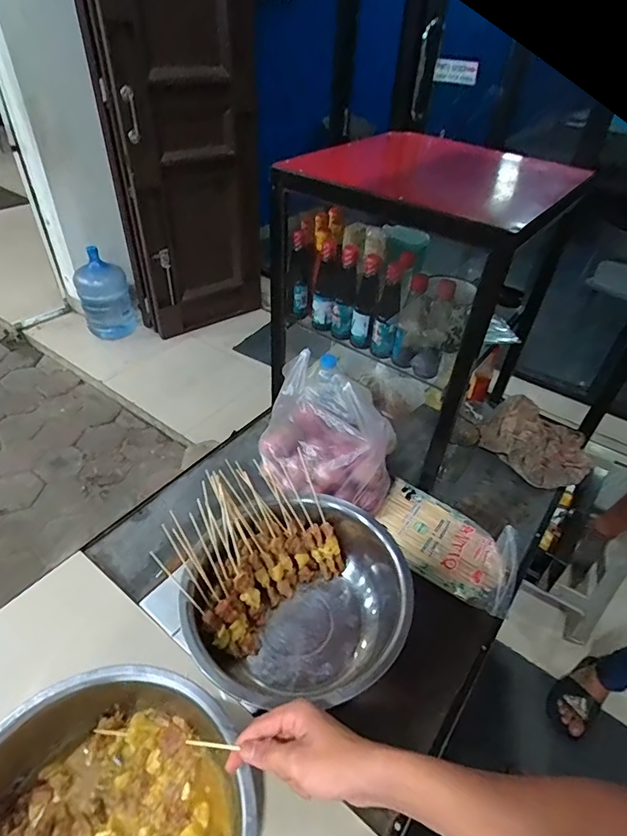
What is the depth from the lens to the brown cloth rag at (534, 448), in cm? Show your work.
Edges: (491, 410), (581, 480)
Real size across the line of sight ≈ 24.6 cm
Apparent size = √((581 - 491)² + (480 - 410)²) = 114 px
Focal length ≈ 470 px
Depth = focal length · real size / apparent size = 470 · 24.6 / 114 = 101.4 cm
